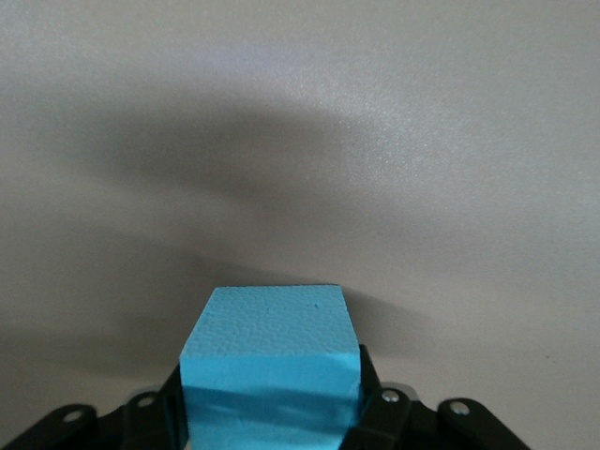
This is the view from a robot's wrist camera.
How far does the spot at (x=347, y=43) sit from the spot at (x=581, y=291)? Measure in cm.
Around 16.1 centimetres, point to point.
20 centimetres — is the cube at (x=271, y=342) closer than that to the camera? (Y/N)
Y
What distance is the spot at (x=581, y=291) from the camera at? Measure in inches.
It's roughly 6.9 inches from the lens.
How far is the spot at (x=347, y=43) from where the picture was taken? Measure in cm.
The camera is 14.7 centimetres from the spot at (x=347, y=43).
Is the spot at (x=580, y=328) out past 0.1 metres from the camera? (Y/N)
Y
